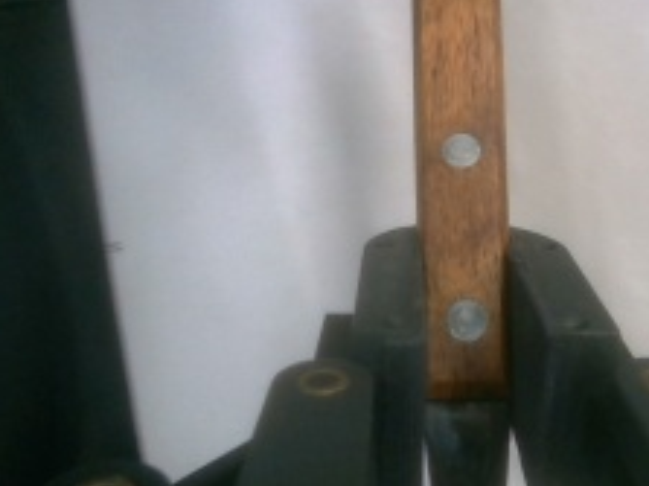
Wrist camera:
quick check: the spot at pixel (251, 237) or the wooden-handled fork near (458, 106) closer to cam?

The wooden-handled fork near (458, 106) sits closer.

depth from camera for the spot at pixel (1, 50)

About 0.308 meters.

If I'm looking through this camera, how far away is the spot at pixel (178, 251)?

0.164 meters from the camera.

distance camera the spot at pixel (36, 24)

Around 0.325 meters.

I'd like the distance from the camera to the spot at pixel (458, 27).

0.087 meters.

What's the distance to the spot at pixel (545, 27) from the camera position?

It's 0.179 meters away.

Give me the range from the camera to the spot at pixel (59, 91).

0.268 meters or so.

